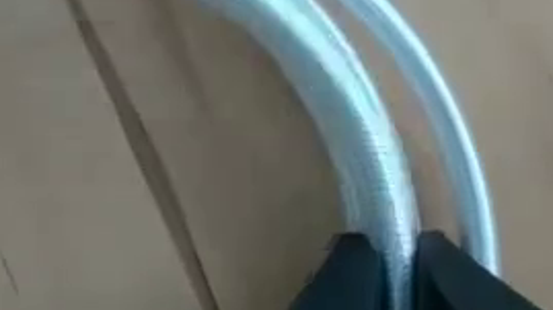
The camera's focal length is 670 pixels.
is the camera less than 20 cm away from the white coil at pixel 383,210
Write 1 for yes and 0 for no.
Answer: 1
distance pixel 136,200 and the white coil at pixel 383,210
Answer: 4.2 cm
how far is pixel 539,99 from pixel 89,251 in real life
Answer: 8.3 cm
